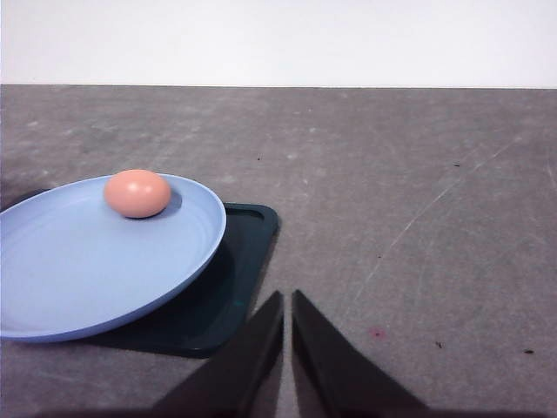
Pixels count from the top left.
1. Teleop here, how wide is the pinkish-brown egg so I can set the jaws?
5.5 centimeters
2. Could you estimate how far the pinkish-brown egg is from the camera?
33.5 centimeters
